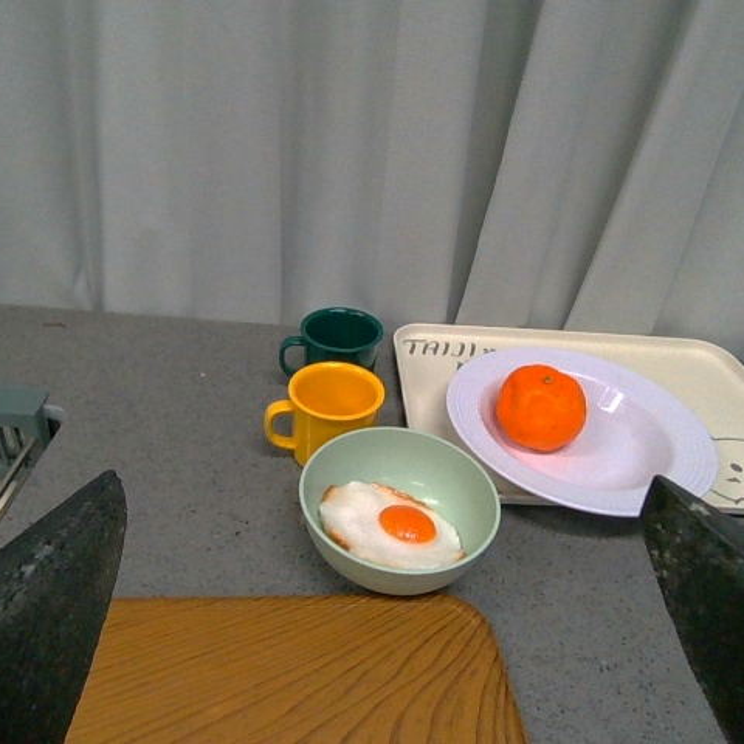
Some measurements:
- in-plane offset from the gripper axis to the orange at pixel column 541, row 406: 17.3cm to the right, 20.8cm down
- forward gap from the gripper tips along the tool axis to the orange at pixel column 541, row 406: 35.4cm
